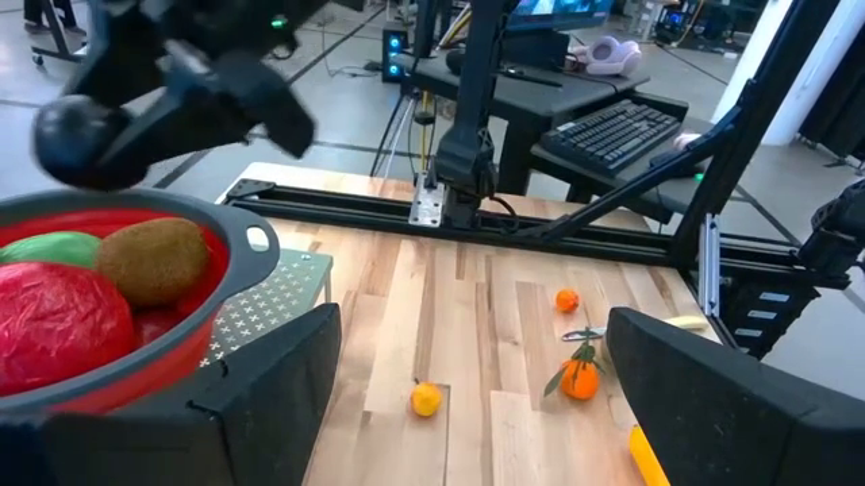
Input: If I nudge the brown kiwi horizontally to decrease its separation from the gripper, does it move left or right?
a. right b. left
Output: a
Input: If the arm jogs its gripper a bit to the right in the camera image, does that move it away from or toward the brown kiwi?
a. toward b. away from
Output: b
